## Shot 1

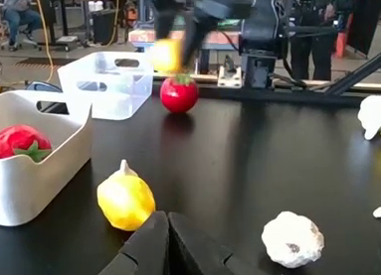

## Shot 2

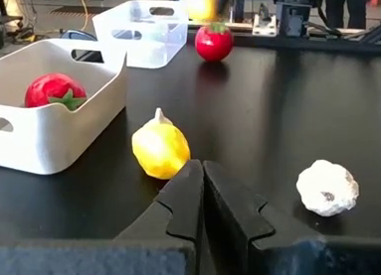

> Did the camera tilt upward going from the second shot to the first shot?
Yes.
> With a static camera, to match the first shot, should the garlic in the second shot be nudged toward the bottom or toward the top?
Toward the bottom.
